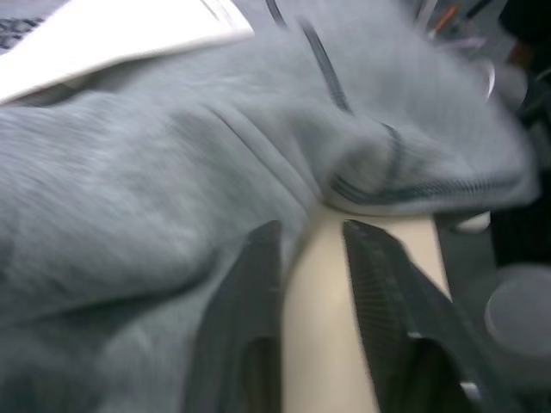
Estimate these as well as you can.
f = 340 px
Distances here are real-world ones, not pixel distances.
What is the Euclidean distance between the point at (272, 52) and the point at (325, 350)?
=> That's roughly 13.0 cm.
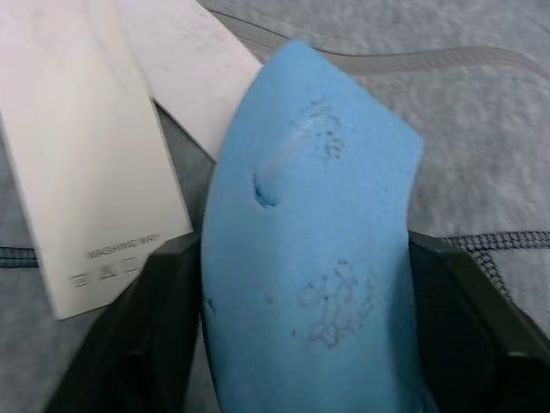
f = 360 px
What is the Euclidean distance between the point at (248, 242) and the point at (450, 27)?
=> That's roughly 13.9 cm.
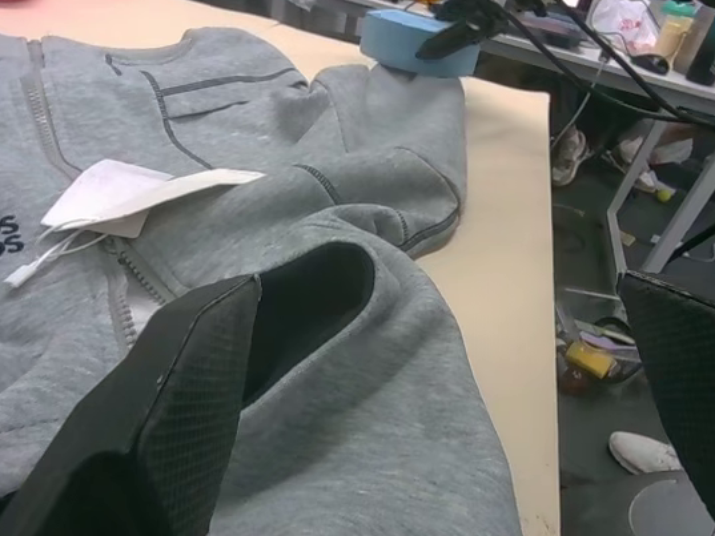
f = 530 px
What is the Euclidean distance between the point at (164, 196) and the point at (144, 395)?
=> That's roughly 21.0 cm.
